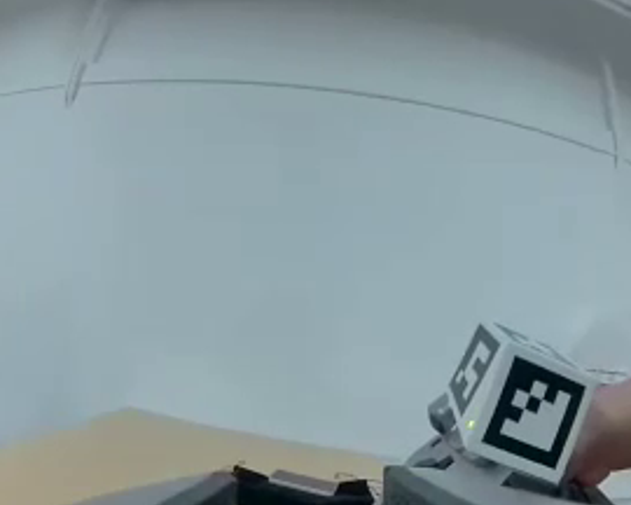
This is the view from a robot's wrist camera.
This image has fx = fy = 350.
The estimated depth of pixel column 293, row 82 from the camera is 1.56 meters.
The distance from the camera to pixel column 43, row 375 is 1.23 meters.
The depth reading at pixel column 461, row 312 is 1.29 meters.
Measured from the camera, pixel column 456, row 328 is 1.27 meters away.
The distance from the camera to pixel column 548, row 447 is 0.15 meters.
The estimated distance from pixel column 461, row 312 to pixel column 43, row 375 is 1.76 meters.
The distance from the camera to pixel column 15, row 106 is 1.61 meters.
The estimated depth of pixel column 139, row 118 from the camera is 1.53 meters.
